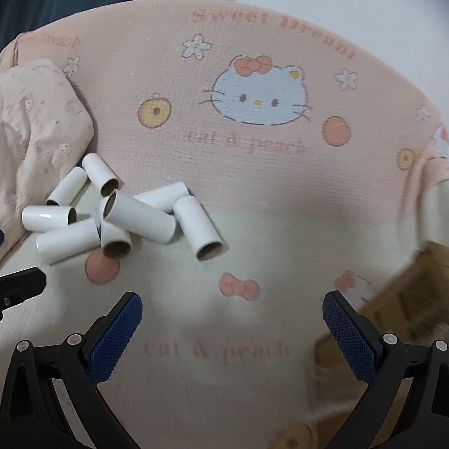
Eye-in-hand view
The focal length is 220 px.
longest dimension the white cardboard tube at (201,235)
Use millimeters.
98 millimeters
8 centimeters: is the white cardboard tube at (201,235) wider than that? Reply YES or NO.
NO
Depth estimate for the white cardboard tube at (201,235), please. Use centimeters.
28.9 centimeters
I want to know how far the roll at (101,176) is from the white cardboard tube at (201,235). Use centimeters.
21.1 centimeters
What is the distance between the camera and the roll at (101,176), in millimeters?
321 millimeters
